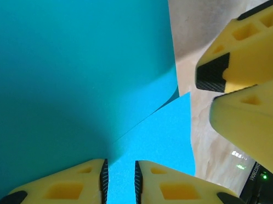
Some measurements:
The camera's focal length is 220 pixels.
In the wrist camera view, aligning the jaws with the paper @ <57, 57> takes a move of 0.021m to the left and 0.051m up.
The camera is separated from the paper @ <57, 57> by 0.070m.
